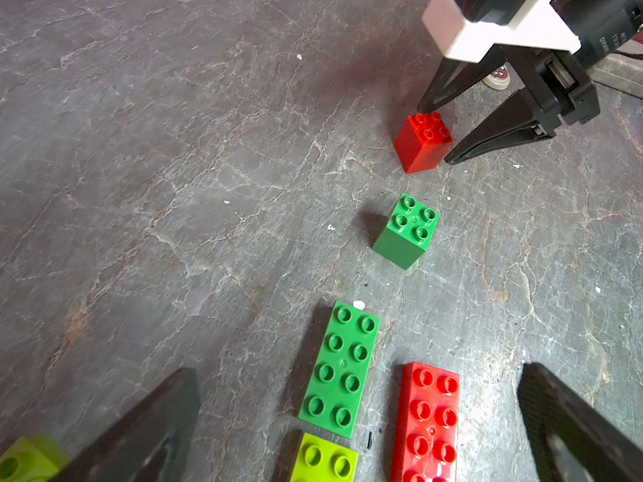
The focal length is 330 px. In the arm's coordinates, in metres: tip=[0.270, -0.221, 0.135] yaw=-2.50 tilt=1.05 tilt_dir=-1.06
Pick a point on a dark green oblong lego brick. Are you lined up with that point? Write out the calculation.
Dark green oblong lego brick: pixel (331, 400)
Going straight down, the gripper lands at: (318, 399)
Error right in the image ≈ 0.009 m
Error up in the image ≈ 0.000 m
Image right, in the arm's axes = (cos(yaw), sin(yaw)) = (cos(-2.50), sin(-2.50)) = (-0.801, -0.598)
Image up, in the arm's axes = (-sin(yaw), cos(yaw)) = (0.598, -0.801)
Move = error right × image right + error up × image up = 0.009 × (-0.801, -0.598) + 0.000 × (0.598, -0.801) = (-0.007, -0.005) m
New position = tip + move = (0.270, -0.221) + (-0.007, -0.005) = (0.263, -0.226) m
Length of the move = √((-0.007)² + (-0.005)²) = 0.009 m
Lined up (within 0.02 m)? 0.009 < 0.02, so yes
